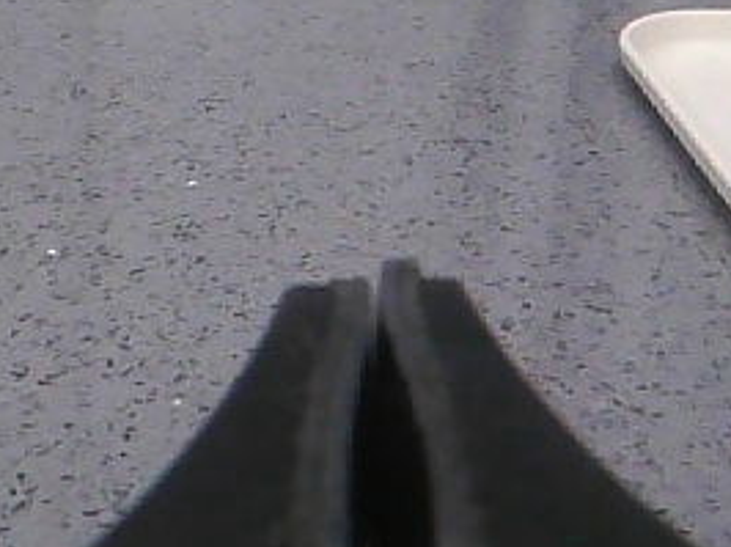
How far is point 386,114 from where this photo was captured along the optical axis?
41.0cm

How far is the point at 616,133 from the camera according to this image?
40.2 centimetres

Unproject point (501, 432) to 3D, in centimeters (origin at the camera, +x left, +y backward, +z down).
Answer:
(-0.9, -9.1, 1.0)

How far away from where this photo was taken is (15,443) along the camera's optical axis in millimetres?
265

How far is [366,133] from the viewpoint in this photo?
39.7cm

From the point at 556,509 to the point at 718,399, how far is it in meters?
0.213

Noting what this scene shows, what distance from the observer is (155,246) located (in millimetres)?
333

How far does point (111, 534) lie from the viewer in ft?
0.257

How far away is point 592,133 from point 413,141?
0.180ft

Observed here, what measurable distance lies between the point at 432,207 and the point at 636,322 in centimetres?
7.0

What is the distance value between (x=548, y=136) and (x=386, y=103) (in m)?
0.053

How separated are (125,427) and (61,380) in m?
0.022

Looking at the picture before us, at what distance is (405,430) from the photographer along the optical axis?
99mm

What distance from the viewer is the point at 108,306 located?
30.9 centimetres

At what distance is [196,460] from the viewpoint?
0.291 ft

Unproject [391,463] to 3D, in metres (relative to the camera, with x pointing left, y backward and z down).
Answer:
(-0.002, -0.104, 0.014)

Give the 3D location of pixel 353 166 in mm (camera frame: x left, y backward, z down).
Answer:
(3, -376, -30)

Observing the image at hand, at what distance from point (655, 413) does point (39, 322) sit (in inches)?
5.24
